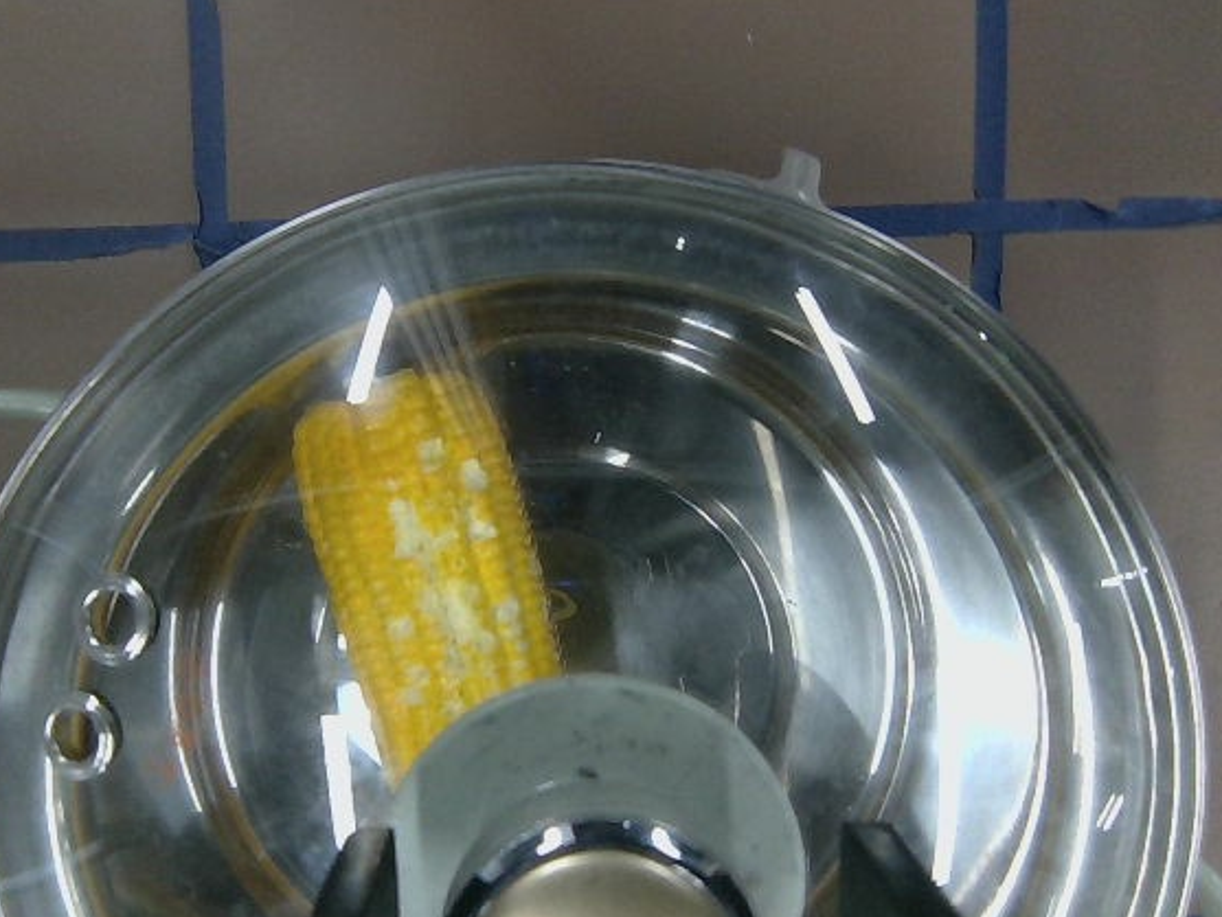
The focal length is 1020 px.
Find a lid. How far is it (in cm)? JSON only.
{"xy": [887, 547], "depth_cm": 23.3}
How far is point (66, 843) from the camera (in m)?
0.206
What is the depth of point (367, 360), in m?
0.213
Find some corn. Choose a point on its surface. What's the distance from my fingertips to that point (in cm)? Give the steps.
Where the fingertips would meet: pixel (615, 872), depth ≈ 16.0 cm
Corn: pixel (422, 547), depth ≈ 23.1 cm
Ahead = object depth − fingertip depth = 23.1 − 16.0 = 7.1 cm
Right of the fingertips ≈ -3.8 cm
Down from the fingertips ≈ -4.8 cm
Straight-line distance = √(ahead² + right² + down²) = √(7.1² + (-3.8)² + (-4.8)²) = 9.4 cm
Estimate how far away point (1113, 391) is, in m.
0.322
